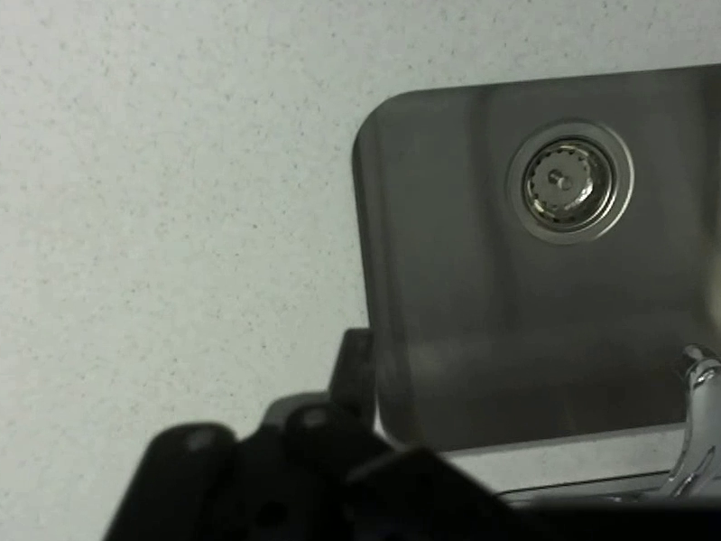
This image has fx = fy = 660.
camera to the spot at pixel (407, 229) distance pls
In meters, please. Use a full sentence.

Looking through the camera, the spot at pixel (407, 229) is about 0.585 meters away.

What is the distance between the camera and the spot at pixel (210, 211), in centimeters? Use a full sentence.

The distance between the lens and the spot at pixel (210, 211) is 42.3 centimeters.

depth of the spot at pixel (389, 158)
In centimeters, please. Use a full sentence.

The spot at pixel (389, 158) is at a depth of 55.8 centimeters.

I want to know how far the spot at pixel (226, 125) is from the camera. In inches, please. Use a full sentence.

The spot at pixel (226, 125) has a depth from the camera of 15.9 inches.

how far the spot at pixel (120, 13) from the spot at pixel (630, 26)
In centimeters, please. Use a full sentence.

The direct distance between the spot at pixel (120, 13) and the spot at pixel (630, 26) works out to 29.5 centimeters.

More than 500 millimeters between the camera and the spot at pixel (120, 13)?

No

